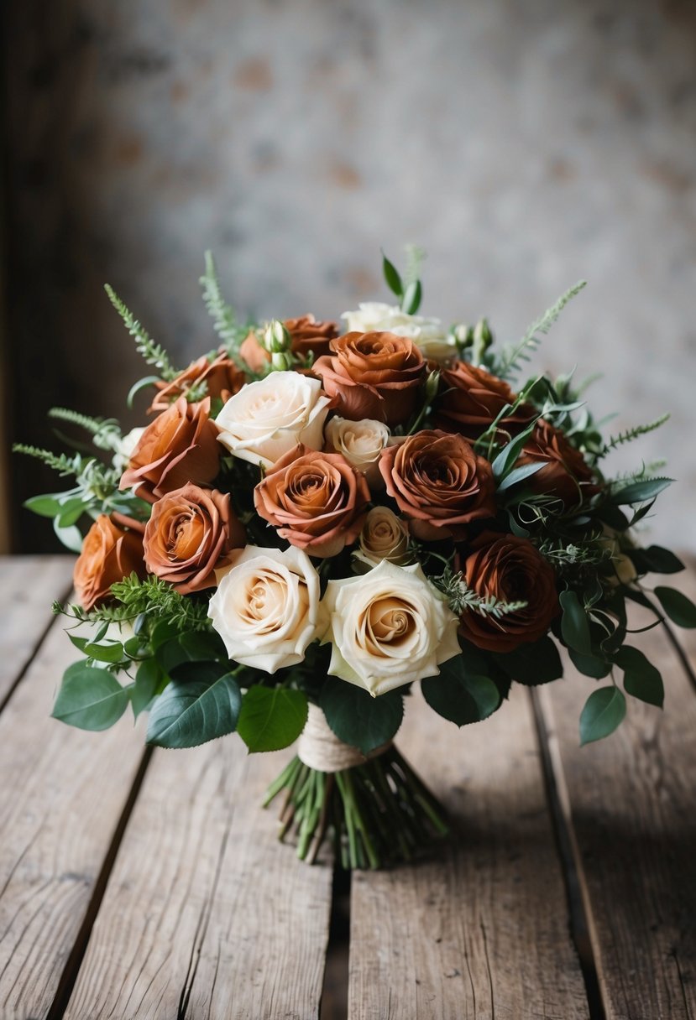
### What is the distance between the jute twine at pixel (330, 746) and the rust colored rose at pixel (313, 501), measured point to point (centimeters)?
about 22 centimetres

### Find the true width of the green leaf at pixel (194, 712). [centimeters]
about 4 centimetres

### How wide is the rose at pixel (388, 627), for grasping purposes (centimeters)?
about 7 centimetres

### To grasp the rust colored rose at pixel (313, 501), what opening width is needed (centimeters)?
about 6 centimetres

